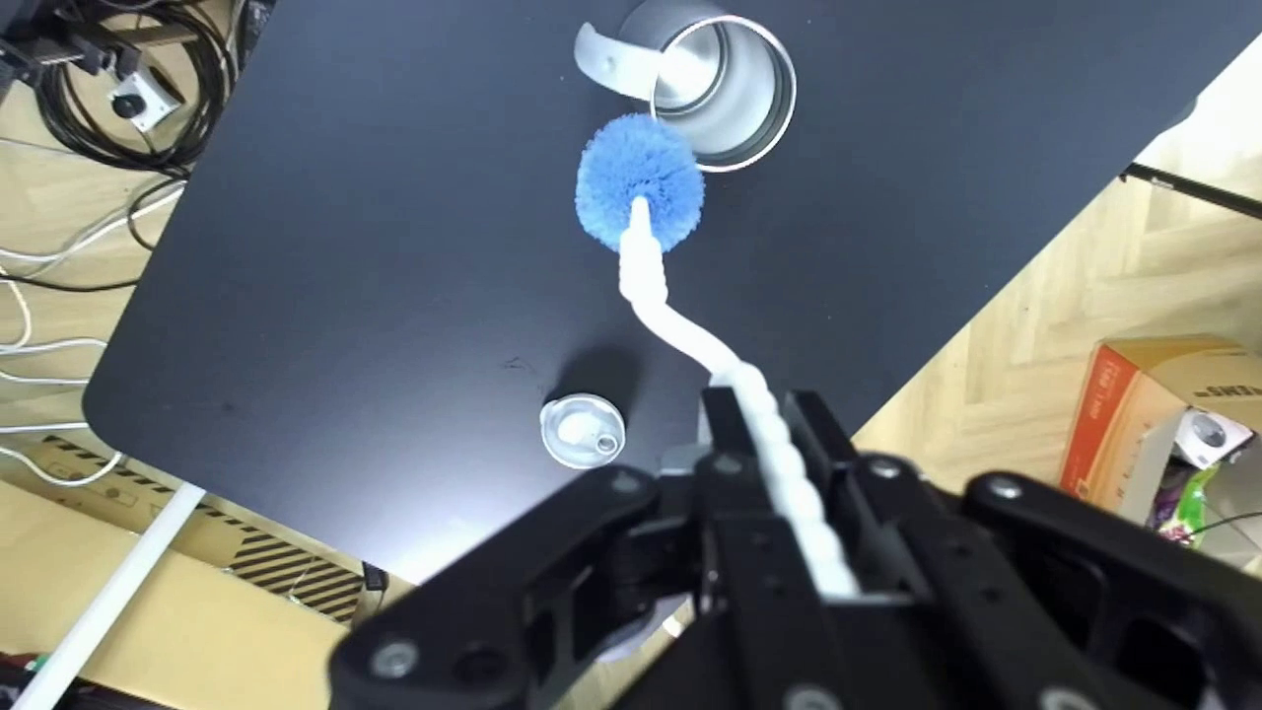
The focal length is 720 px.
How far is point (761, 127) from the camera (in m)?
0.65
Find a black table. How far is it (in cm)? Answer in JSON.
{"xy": [374, 266], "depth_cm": 68.2}
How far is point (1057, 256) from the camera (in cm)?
155.2
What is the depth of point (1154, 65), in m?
0.66
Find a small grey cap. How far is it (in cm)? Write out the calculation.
Position in the image: (583, 430)
Edges: (542, 437), (624, 424)
Size in the image = √((624 − 542)² + (437 − 424)²) = 83 px
Real size ≈ 8.8 cm
Depth = focal length × real size / size in the image = 720 × 8.8 / 83 = 76.3 cm
